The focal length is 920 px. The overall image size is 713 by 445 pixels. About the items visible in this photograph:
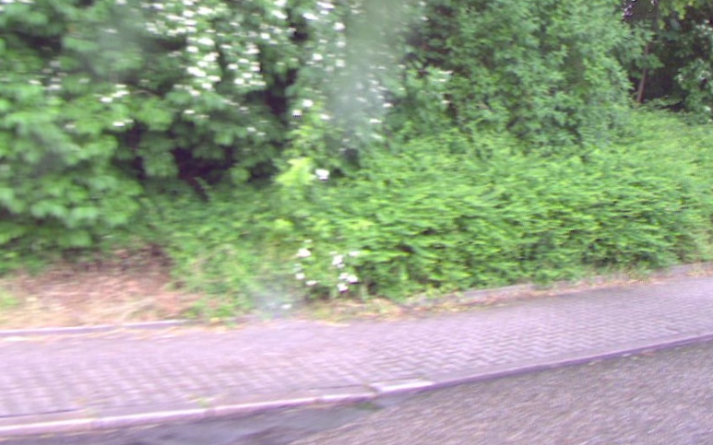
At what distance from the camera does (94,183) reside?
7.50 metres

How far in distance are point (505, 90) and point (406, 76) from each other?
1.74 meters

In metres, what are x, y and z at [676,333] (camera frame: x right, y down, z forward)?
(2.60, 0.87, 8.30)

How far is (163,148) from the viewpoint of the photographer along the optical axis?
323 inches

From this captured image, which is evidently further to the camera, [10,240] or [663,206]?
[663,206]

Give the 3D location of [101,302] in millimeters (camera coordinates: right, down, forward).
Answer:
(-2087, 643, 7335)

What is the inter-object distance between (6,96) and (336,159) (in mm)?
3233

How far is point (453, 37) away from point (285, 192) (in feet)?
13.7

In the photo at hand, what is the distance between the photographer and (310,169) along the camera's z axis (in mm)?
8696

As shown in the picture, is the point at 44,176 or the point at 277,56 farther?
the point at 277,56

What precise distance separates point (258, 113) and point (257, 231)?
41.7 inches

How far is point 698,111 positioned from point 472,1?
4.82 meters

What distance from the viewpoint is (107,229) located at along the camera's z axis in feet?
25.4

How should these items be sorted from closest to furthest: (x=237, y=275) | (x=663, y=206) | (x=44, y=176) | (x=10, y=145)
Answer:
1. (x=10, y=145)
2. (x=44, y=176)
3. (x=237, y=275)
4. (x=663, y=206)

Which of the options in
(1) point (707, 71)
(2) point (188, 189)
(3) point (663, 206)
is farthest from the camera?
(1) point (707, 71)

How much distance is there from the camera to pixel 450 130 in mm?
10662

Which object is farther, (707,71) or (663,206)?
(707,71)

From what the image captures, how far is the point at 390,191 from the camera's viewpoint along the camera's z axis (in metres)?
8.85

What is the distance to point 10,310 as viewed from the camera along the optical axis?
22.8 ft

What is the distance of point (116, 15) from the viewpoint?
756cm

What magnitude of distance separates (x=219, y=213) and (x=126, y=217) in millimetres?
1181

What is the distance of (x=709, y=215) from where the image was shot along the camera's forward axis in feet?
39.4

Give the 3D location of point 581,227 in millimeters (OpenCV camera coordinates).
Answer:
(2325, 29, 10323)
